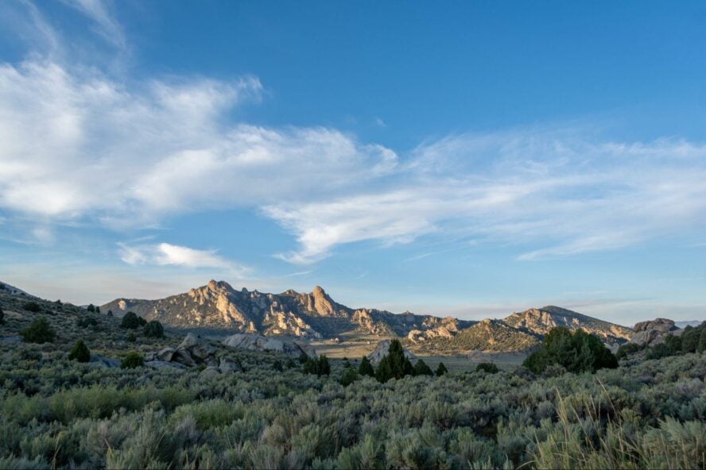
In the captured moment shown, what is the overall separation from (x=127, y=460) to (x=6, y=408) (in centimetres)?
649

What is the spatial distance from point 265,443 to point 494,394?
7.72m

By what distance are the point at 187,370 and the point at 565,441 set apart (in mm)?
22697

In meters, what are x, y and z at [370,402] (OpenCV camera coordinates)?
(0.43, 4.27, 9.78)

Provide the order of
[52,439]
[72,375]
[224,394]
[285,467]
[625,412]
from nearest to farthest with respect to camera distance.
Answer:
[285,467]
[52,439]
[625,412]
[224,394]
[72,375]

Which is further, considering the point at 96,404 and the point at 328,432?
the point at 96,404

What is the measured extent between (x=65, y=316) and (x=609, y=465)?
213 feet

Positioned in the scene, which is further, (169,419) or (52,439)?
(169,419)

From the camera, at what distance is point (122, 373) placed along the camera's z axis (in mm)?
16797

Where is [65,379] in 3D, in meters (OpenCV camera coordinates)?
(-11.02, 5.57, 14.79)

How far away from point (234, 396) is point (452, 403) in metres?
7.10

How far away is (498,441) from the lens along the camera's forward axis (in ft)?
18.4

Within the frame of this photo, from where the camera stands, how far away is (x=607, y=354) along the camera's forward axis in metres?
26.1

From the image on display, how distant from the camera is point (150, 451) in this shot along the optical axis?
14.5 ft

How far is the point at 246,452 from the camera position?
182 inches

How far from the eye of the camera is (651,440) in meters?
4.56

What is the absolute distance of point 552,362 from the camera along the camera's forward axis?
82.6 ft

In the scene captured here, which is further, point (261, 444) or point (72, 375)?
point (72, 375)

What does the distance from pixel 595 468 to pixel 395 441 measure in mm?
2141

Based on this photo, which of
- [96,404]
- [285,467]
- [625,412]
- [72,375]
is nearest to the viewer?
[285,467]

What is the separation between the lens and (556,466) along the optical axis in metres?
3.89

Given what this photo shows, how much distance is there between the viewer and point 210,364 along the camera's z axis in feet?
111

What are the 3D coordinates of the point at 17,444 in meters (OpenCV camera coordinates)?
(-4.70, 2.94, 5.39)
